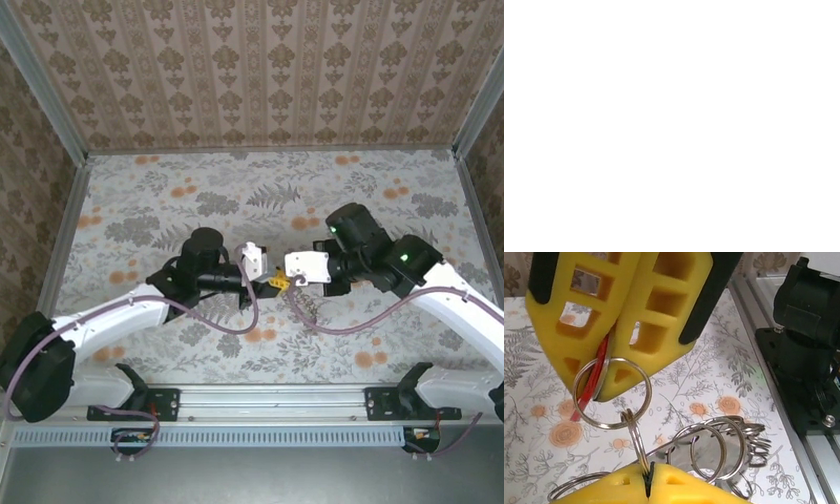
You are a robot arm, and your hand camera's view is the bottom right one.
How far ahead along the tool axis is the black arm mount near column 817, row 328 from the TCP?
23.3cm
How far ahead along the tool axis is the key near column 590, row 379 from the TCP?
1.3cm
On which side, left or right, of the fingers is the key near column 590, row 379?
left
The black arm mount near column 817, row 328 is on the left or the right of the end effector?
right
